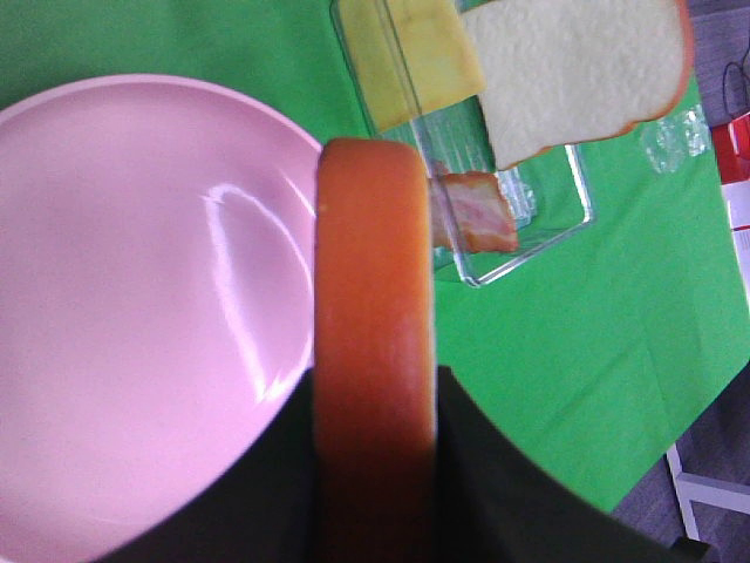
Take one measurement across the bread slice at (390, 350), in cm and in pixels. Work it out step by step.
Physical size ≈ 1.8 cm
Edges: (314, 350), (434, 350)
Apparent size = 434 − 314 = 120 px
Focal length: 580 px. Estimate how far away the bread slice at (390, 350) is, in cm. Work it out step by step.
Distance from the camera = focal length × physical size ÷ apparent size = 580 × 1.8 ÷ 120 = 8.7 cm
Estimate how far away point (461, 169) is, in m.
0.393
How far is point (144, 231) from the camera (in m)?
0.257
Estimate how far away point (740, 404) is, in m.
2.139
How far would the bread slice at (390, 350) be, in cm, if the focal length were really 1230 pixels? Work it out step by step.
Distance from the camera = focal length × physical size ÷ apparent size = 1230 × 1.8 ÷ 120 = 18.4 cm
